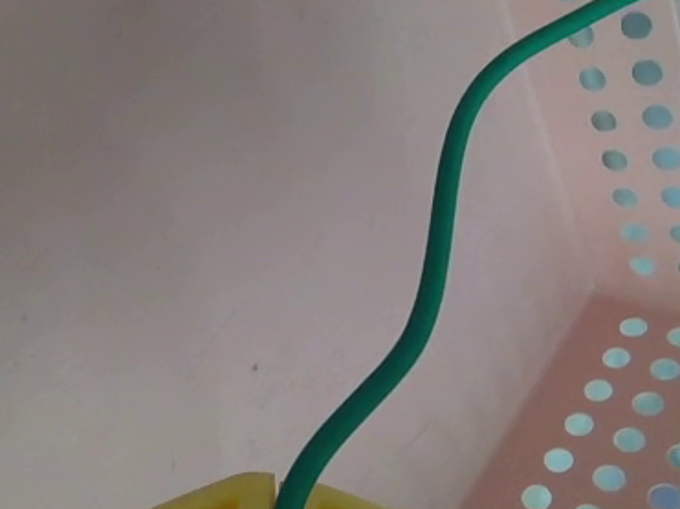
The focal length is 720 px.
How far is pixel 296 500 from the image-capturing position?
0.077 meters

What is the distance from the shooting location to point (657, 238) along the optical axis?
9.22 inches

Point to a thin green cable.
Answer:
[448,200]

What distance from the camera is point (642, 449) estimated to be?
230mm

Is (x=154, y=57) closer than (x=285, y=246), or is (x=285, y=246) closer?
(x=154, y=57)

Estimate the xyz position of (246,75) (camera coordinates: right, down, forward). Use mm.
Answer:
(-20, -39, 156)

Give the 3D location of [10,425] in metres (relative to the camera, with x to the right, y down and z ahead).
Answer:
(-0.060, 0.031, 0.125)

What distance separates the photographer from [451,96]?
0.206 metres

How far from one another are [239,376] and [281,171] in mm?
48

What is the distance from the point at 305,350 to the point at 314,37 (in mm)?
74

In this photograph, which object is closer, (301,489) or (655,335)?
(301,489)

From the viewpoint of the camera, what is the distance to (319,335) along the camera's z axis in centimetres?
17.9

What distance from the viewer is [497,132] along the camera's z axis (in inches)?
8.70

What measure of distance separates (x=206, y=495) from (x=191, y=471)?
0.248ft

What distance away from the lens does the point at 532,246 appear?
0.795ft

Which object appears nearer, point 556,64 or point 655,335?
point 556,64

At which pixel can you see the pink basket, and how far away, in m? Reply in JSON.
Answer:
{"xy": [651, 414], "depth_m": 0.237}

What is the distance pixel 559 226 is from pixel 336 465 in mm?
114

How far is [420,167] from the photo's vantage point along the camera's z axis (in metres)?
0.199
